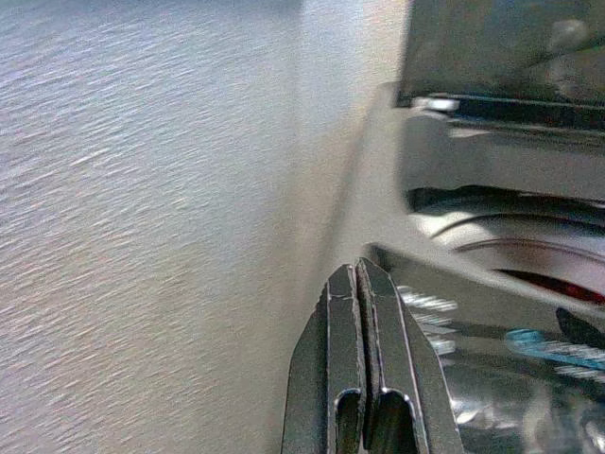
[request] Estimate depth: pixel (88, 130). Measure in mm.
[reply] Close to 186 mm.
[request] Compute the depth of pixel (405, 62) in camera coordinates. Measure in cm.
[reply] Around 42.4 cm.
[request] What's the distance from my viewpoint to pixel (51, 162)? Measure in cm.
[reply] About 16.8 cm from the camera.
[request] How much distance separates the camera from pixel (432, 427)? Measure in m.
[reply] It's 0.064 m away.
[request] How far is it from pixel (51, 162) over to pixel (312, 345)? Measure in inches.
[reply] Looks like 6.0 in.
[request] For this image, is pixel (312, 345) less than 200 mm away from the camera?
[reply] Yes.
